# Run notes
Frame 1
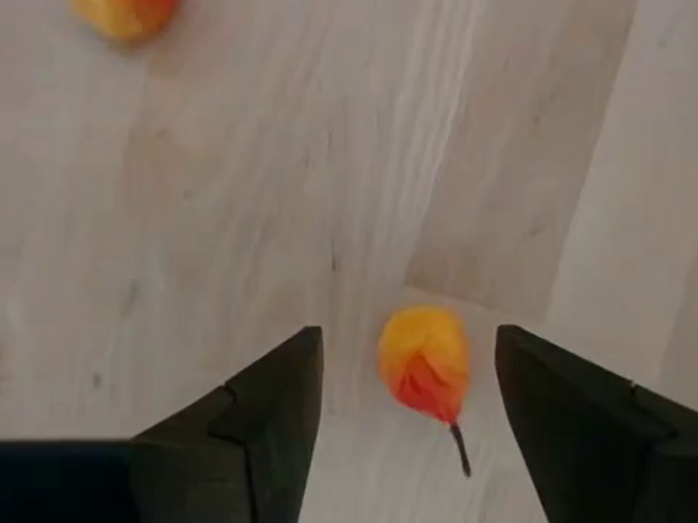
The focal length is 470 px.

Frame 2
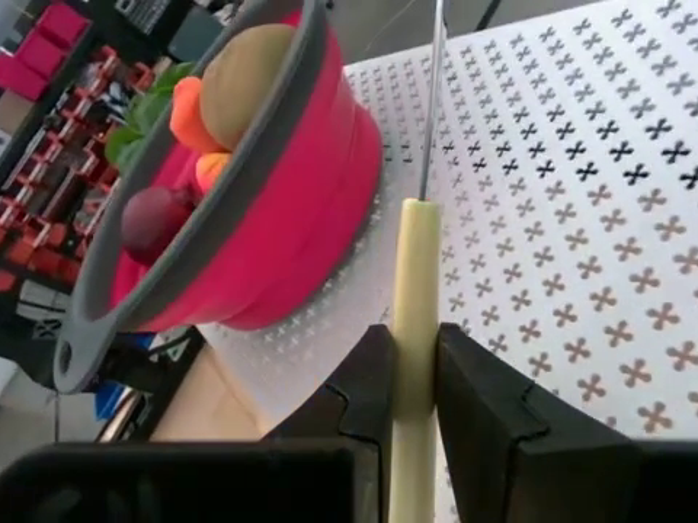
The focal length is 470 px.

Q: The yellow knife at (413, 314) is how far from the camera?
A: 98 millimetres
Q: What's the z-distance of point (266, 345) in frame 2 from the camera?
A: 244 millimetres
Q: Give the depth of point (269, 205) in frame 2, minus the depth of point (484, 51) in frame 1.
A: 24 millimetres
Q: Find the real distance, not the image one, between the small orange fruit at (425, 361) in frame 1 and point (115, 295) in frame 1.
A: 93 millimetres
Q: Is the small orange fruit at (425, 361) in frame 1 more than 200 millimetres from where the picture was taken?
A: No
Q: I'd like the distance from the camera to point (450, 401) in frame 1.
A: 124 millimetres
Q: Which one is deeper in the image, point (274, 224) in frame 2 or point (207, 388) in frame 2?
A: Point (207, 388) in frame 2
